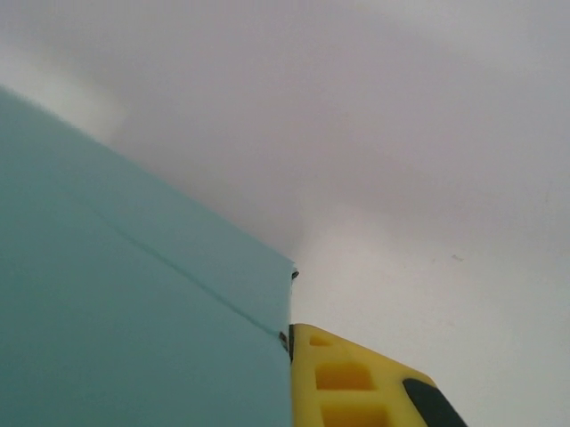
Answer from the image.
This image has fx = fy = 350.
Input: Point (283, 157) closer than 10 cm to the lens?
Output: no
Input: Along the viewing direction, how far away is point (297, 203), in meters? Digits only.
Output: 0.22
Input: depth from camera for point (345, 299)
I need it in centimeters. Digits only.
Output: 22
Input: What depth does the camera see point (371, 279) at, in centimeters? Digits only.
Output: 22
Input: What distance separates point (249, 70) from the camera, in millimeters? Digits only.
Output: 234
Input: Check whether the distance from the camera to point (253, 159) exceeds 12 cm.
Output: yes
